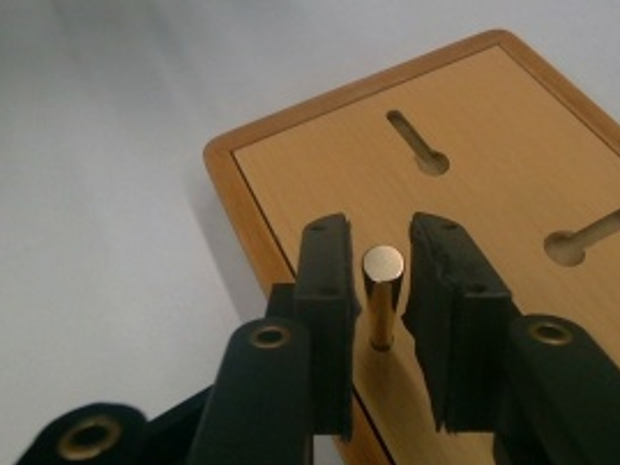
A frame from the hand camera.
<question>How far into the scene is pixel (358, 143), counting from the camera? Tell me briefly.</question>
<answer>Pixel (358, 143) lies at roughly 6.4 in from the camera.</answer>
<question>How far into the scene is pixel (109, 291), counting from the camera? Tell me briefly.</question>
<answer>Pixel (109, 291) lies at roughly 6.5 in from the camera.</answer>
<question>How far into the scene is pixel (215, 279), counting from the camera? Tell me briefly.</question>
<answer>Pixel (215, 279) lies at roughly 6.4 in from the camera.</answer>
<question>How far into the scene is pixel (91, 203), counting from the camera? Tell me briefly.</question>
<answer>Pixel (91, 203) lies at roughly 7.2 in from the camera.</answer>
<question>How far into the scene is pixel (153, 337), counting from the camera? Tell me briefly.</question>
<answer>Pixel (153, 337) lies at roughly 6.1 in from the camera.</answer>
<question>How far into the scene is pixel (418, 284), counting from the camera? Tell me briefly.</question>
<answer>Pixel (418, 284) lies at roughly 3.6 in from the camera.</answer>
